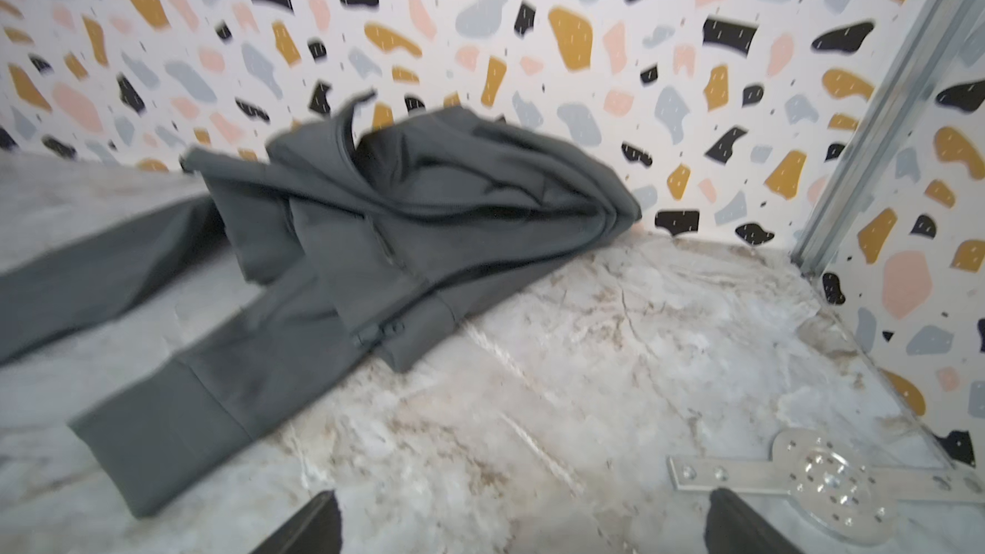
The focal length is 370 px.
how far r the fingers from the ribbed hem at <161, 432> Estimated at 251 mm.
